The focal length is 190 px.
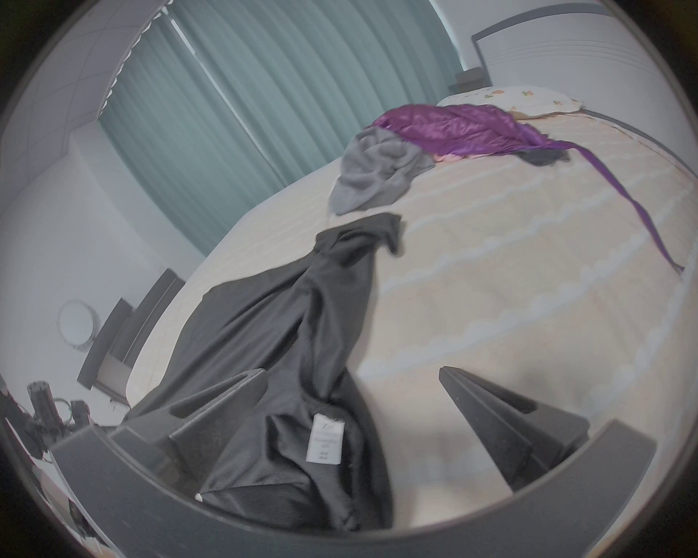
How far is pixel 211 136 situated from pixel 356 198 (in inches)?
72.08

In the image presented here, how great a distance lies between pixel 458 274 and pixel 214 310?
427 millimetres

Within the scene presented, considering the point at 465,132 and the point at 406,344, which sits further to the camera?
the point at 465,132

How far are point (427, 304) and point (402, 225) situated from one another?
12.9 centimetres

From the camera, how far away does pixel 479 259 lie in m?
0.152

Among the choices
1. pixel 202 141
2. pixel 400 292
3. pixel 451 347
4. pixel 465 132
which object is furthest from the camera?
pixel 202 141

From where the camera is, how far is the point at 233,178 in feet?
4.760

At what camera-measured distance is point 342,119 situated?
112.8 centimetres

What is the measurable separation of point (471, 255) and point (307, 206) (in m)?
0.474

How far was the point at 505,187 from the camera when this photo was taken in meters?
0.196

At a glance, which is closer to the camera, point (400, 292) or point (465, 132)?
point (400, 292)

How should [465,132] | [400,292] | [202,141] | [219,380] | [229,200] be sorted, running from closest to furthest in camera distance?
[400,292], [219,380], [465,132], [202,141], [229,200]

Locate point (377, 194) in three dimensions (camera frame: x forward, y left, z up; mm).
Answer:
(289, -47, 138)

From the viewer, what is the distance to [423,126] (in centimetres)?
30.5

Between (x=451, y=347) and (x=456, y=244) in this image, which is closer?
(x=451, y=347)

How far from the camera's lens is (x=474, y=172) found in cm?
25.3

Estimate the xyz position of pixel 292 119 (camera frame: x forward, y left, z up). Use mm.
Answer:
(1124, 422, 1208)

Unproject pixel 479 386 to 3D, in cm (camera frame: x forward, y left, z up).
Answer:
(6.3, -5.6, -4.5)

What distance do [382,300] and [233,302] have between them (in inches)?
11.16

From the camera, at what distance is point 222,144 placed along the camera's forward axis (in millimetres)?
1216

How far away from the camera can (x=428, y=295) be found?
0.510 feet

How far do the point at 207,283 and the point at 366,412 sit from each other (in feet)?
2.110

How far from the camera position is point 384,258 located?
0.214 meters
